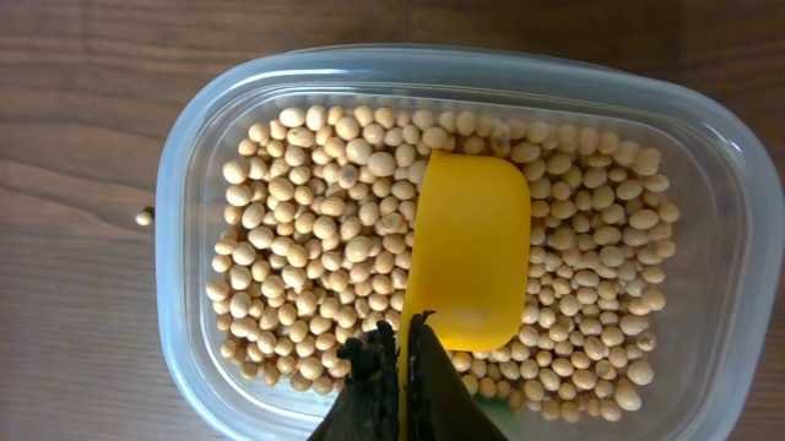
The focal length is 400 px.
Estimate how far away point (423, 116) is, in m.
0.118
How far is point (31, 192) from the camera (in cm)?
19.1
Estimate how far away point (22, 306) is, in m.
0.203
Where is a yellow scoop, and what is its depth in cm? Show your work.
Location: (470, 259)
Edge pixels: (412, 265), (525, 283)
Size in the image = sqrt((525 - 412)^2 + (283 - 265)^2) = 114 px
Physical size ≈ 3.2 cm
Depth = focal length * physical size / size in the image = 400 * 3.2 / 114 = 11.2 cm
